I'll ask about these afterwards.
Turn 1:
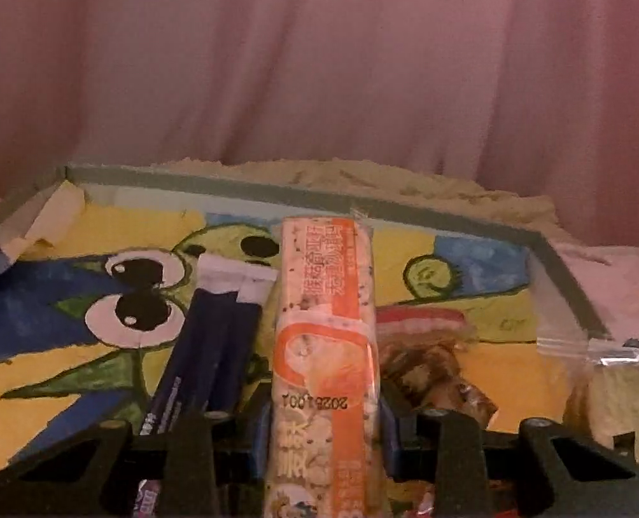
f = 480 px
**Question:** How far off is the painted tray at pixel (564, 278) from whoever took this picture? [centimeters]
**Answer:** 26.2 centimetres

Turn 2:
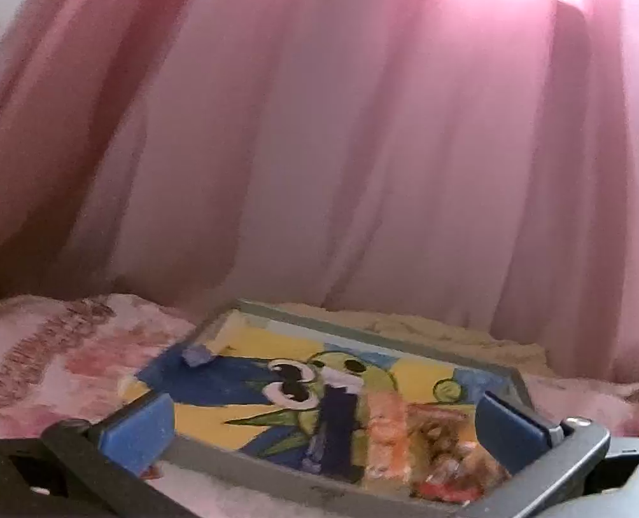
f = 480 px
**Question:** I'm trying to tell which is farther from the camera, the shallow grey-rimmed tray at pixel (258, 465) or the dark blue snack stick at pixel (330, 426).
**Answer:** the dark blue snack stick

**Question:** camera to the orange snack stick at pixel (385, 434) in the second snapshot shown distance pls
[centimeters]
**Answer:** 36.0 centimetres

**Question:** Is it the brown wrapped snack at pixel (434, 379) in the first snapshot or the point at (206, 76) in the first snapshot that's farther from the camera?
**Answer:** the point at (206, 76) in the first snapshot

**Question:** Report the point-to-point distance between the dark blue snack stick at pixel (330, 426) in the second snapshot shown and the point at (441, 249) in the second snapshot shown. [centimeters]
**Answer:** 32.1 centimetres

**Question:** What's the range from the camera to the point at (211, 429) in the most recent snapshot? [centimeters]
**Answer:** 36.8 centimetres

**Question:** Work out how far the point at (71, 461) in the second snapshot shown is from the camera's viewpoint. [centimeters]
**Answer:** 7.3 centimetres

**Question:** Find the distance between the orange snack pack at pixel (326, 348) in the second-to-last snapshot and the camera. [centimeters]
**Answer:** 14.0 centimetres

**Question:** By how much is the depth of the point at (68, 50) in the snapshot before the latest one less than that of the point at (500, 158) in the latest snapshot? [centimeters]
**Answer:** 21.8 centimetres

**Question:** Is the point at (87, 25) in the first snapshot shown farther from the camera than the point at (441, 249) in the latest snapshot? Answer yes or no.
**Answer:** no

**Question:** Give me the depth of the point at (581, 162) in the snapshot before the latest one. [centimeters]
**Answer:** 43.2 centimetres

